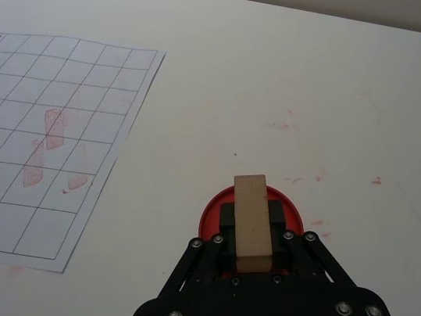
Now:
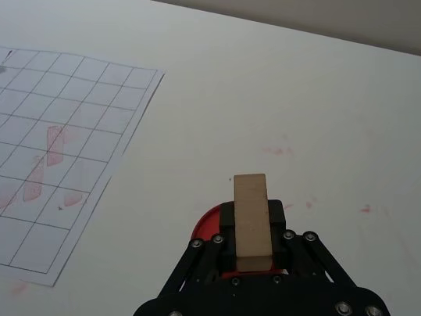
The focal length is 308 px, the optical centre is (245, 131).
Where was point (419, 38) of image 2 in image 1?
[420, 15]
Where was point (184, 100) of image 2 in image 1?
[188, 80]
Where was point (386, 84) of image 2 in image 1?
[391, 59]
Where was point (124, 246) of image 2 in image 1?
[136, 228]
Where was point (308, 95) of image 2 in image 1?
[315, 72]
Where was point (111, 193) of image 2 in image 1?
[118, 175]
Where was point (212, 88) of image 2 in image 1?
[216, 68]
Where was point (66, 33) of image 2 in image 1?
[59, 16]
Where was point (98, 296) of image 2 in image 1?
[111, 279]
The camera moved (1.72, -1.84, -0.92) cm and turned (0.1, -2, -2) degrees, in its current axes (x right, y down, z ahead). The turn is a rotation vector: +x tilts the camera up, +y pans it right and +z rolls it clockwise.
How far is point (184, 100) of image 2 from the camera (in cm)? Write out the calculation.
In image 1: (188, 80)
Lens distortion: small
Without the rotation = (188, 80) rotated by (-0.1, 2, 2) degrees = (201, 79)
Disparity in y = 79 - 100 = -21 px
Pixels from centre = 79 - 131 = -52 px
Depth = (focal length × move down - pixels from centre × move ahead) / disparity = (308 × (-1.84) - (-52) × (-0.92)) / (-21) = (-566.72 - 47.84) / (-21) = -614.56 / (-21) = 29.3 cm
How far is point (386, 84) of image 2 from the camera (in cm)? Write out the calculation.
In image 1: (391, 59)
Lens distortion: small
Without the rotation = (391, 59) rotated by (-0.1, 2, 2) degrees = (407, 64)
Disparity in x = 407 - 386 = 21 px
Pixels from centre = 407 - 245 = 162 px
Depth = (focal length × move right - pixels from centre × move ahead) / disparity = (308 × 1.72 - 162 × (-0.92)) / 21 = (529.76 - (-149.04)) / 21 = 678.8 / 21 = 32.3 cm
